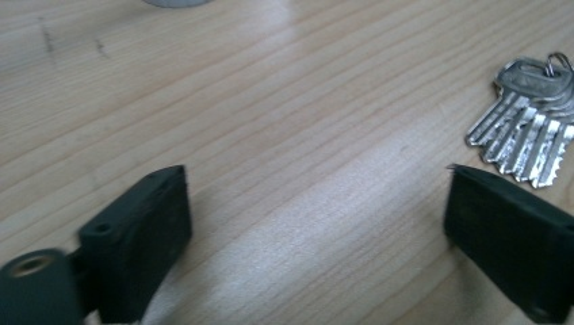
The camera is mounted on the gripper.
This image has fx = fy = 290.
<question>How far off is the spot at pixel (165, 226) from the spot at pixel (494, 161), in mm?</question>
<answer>around 115 millimeters</answer>
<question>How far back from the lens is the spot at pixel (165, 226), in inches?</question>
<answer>around 3 inches</answer>
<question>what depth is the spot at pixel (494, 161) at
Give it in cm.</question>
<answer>around 11 centimeters</answer>
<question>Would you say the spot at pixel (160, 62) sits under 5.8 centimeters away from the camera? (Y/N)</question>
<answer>N</answer>
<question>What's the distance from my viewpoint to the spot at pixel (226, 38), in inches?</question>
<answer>around 6 inches</answer>
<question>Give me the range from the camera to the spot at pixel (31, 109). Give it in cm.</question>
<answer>around 12 centimeters</answer>
